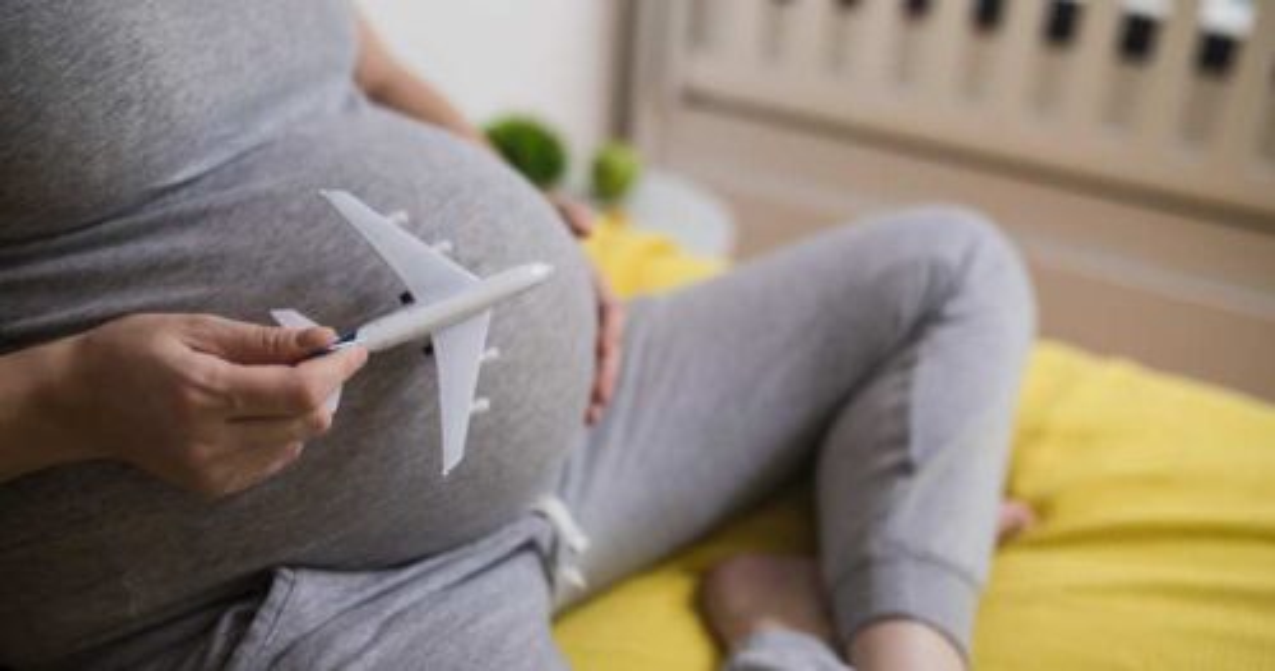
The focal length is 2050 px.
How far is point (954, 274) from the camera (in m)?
1.282
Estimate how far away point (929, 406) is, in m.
1.226
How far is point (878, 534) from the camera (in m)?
1.191
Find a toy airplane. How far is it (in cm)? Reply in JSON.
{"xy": [429, 315], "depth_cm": 101.3}
